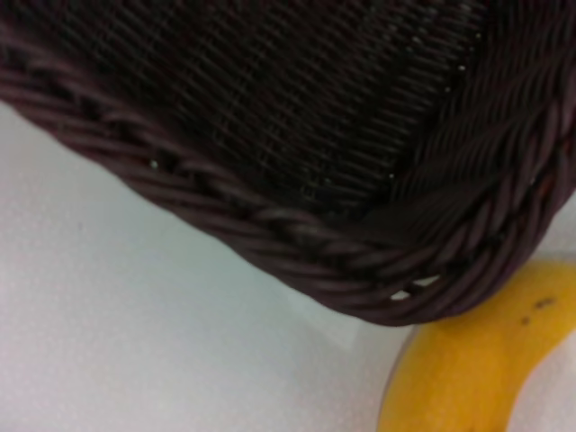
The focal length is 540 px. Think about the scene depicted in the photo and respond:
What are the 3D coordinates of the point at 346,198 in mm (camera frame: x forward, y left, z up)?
(238, -23, 8)

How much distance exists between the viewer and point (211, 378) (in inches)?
9.09

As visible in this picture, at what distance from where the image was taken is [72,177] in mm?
246

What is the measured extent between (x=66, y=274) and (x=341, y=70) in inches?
5.97

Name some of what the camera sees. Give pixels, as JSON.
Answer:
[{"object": "banana", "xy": [468, 369]}]

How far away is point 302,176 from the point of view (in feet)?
0.779

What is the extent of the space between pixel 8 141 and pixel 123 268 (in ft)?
0.258

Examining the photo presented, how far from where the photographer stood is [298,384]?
233 millimetres

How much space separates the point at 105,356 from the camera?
23.0 cm

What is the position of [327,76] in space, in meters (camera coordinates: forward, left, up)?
(0.249, -0.015, 0.065)

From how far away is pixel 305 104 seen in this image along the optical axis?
0.804ft

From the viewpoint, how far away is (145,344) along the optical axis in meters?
0.232

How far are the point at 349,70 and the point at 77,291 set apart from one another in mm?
155

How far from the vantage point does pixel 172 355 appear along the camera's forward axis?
23.2cm
